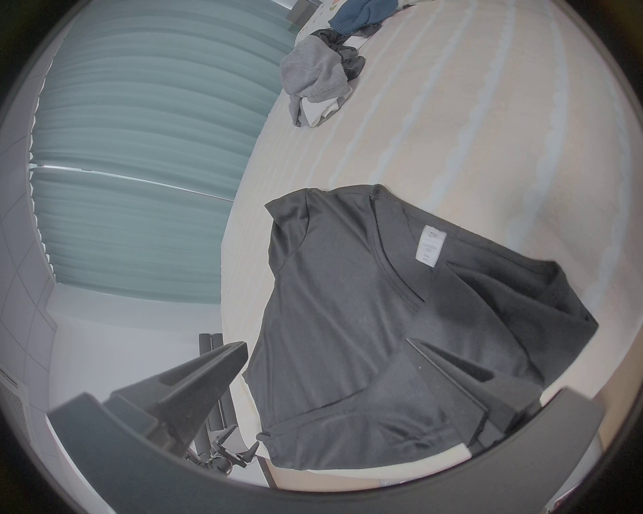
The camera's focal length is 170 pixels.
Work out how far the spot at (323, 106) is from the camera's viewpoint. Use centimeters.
It's about 27.0 cm away.

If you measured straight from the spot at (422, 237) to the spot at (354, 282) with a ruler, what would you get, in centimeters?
My estimate is 8.9 cm.

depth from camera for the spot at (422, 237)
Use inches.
It's about 5.5 in away.

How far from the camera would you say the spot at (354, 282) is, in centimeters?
It's roughly 19.5 cm from the lens.

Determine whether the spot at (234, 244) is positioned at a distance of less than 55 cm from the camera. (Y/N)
N

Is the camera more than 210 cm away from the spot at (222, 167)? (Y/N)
N

